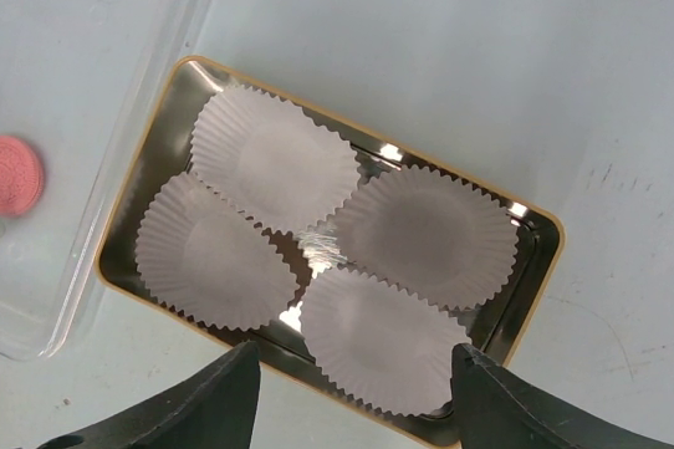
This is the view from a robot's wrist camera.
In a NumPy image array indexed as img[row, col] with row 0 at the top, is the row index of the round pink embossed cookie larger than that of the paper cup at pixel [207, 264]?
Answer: No.
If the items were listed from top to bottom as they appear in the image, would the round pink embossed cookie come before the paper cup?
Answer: Yes.
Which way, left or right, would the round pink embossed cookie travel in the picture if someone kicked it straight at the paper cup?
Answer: Right.
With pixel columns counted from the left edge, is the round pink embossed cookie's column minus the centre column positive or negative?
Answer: Negative.
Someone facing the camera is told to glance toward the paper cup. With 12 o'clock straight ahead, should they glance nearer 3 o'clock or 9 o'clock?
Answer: 3 o'clock.
